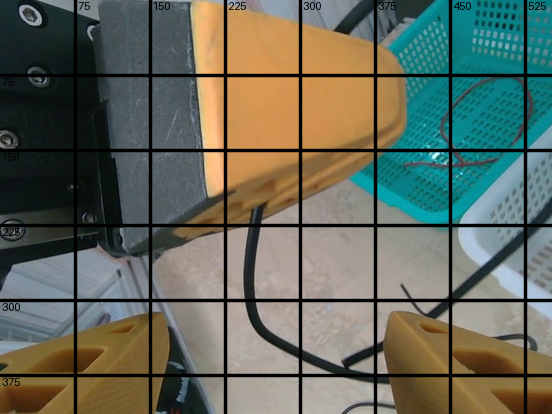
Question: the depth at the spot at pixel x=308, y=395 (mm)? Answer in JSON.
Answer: {"answer_mm": 415}

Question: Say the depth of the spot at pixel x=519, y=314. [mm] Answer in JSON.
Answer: {"answer_mm": 356}

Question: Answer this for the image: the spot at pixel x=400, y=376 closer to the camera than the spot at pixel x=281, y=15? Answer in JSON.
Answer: {"answer": true}

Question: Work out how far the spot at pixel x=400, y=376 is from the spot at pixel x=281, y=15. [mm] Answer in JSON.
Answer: {"answer_mm": 684}

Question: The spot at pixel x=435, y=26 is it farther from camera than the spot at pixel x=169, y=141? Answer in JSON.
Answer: {"answer": true}

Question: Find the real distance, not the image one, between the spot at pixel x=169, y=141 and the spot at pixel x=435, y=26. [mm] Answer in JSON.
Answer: {"answer_mm": 601}

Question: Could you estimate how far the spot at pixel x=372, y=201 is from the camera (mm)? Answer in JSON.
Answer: {"answer_mm": 516}

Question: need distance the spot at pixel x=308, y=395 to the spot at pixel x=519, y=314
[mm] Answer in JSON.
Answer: {"answer_mm": 255}

